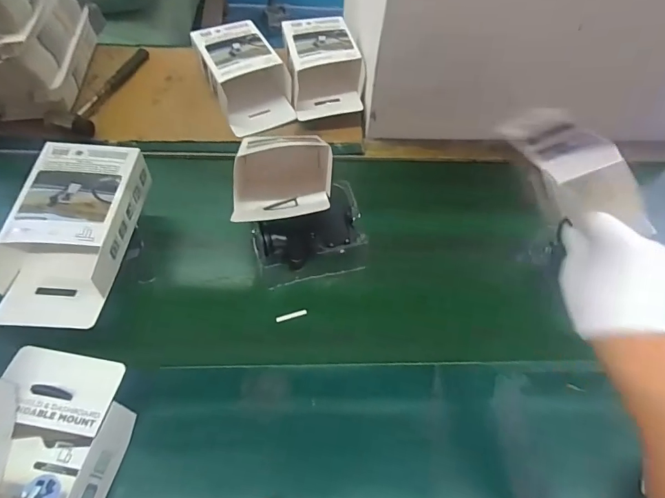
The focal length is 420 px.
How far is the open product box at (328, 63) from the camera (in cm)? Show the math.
Edges: (321, 17), (321, 118)
True size ≈ 21.0 cm
Size in the image = 118 − 17 = 101 px
Distance = focal length × true size / size in the image = 420 × 21.0 / 101 = 87.3 cm
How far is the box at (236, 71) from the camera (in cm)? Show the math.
Edges: (224, 24), (270, 129)
True size ≈ 23.3 cm
Size in the image = √((270 − 224)² + (129 − 24)²) = 115 px
Distance = focal length × true size / size in the image = 420 × 23.3 / 115 = 85.1 cm
